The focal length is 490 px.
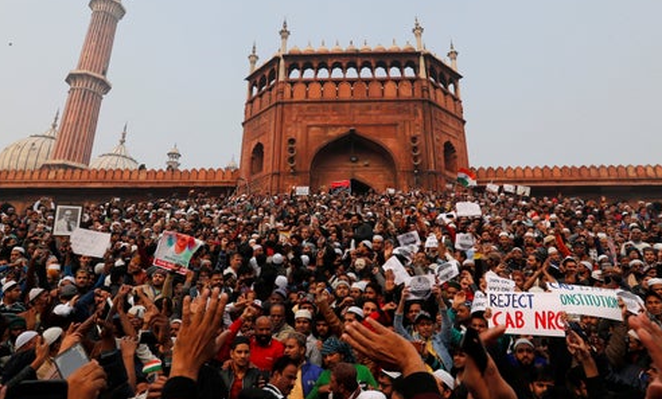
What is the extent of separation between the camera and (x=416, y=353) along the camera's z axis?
1631 millimetres

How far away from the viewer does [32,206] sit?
23.2 m

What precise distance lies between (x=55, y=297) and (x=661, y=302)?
6826 millimetres

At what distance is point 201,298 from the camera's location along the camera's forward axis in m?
1.72

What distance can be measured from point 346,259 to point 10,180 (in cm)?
2308

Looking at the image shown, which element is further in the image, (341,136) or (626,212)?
(341,136)

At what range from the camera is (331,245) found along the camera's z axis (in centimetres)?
873

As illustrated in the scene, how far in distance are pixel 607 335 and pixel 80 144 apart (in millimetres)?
42448

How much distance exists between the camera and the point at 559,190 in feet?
77.8

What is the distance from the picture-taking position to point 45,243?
30.9 ft

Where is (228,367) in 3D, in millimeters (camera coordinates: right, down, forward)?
(-887, 1438, 4173)

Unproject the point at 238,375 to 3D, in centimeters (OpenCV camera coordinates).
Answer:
(-72, 136, 376)

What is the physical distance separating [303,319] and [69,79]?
44761mm

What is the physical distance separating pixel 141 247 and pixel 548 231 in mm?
8500

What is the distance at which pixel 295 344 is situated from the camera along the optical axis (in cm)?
389

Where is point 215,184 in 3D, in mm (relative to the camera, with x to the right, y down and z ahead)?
(-5964, -775, 24873)

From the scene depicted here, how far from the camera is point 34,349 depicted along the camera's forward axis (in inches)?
154

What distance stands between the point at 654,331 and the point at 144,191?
82.5ft

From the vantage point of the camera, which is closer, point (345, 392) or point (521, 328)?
point (345, 392)

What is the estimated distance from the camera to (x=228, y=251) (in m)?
9.12

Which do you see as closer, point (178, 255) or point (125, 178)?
point (178, 255)

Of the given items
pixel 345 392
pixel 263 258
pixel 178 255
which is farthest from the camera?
pixel 263 258

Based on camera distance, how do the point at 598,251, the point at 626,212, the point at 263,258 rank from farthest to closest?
1. the point at 626,212
2. the point at 598,251
3. the point at 263,258
